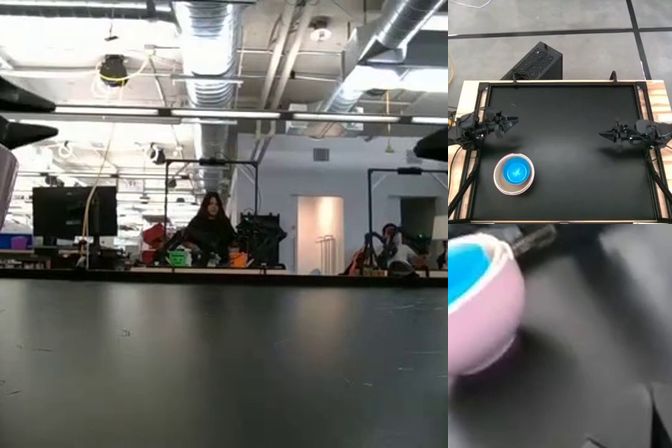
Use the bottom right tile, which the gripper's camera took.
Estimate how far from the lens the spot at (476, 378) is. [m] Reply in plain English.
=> From the viewpoint of this photo, the spot at (476, 378) is 0.537 metres away.
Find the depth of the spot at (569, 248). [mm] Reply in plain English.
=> In this image, the depth of the spot at (569, 248) is roughly 768 millimetres.
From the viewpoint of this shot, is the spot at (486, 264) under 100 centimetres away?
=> Yep.
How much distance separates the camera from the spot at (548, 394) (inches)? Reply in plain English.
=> The camera is separated from the spot at (548, 394) by 16.8 inches.
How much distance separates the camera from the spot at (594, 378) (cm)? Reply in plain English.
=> From the viewpoint of this photo, the spot at (594, 378) is 40.9 centimetres away.
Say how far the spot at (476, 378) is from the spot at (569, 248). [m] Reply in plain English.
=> A straight line from the spot at (476, 378) to the spot at (569, 248) would be 0.326 metres long.
